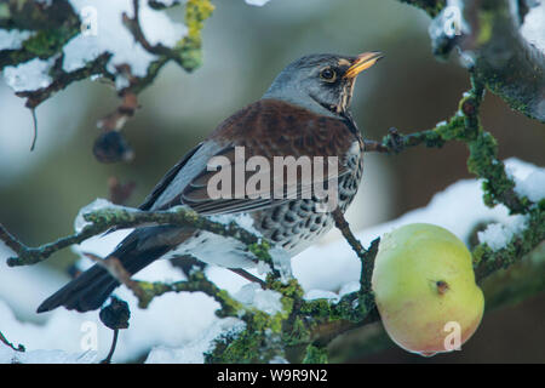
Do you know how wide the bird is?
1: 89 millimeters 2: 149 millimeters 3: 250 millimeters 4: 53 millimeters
1

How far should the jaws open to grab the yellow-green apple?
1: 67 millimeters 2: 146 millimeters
1

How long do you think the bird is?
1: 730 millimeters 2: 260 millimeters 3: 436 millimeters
2

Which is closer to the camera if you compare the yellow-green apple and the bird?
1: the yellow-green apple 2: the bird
1

